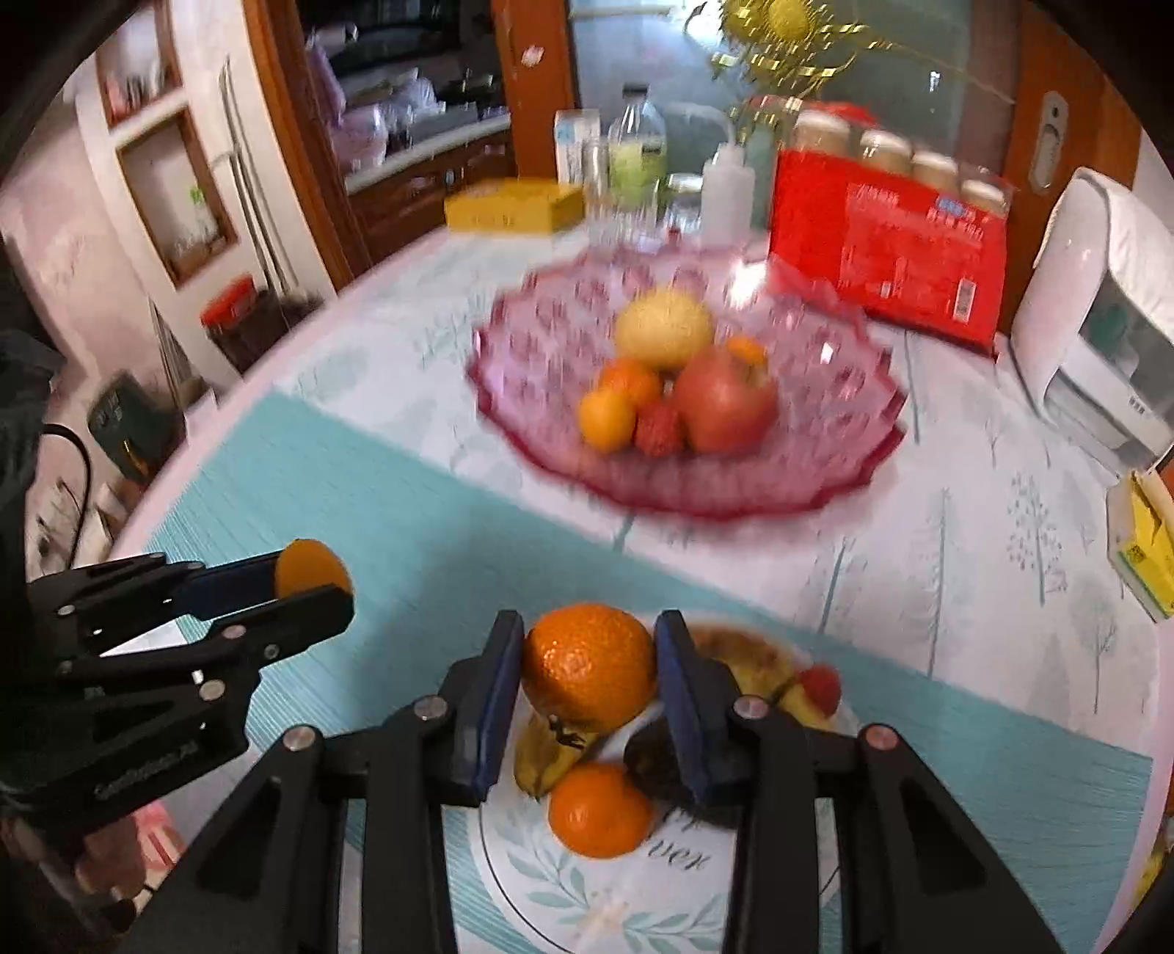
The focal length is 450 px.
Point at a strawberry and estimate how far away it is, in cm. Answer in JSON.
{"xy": [658, 425], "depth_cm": 25.4}
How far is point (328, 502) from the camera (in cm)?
28.8
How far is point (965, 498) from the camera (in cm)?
25.2
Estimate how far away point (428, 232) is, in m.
1.278
